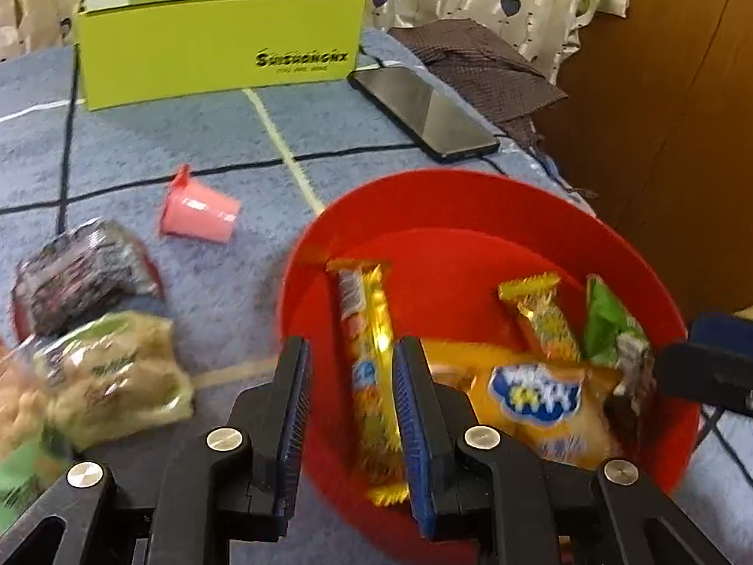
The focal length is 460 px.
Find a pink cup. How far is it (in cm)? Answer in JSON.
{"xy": [201, 214], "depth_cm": 25.4}
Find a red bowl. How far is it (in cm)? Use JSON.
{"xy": [471, 196], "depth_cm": 28.0}
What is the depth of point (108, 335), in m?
0.196
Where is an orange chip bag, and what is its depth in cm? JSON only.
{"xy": [538, 398], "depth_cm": 15.7}
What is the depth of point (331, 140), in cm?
36.9
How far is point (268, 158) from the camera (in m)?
0.339
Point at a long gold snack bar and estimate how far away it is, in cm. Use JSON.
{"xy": [367, 368], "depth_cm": 19.2}
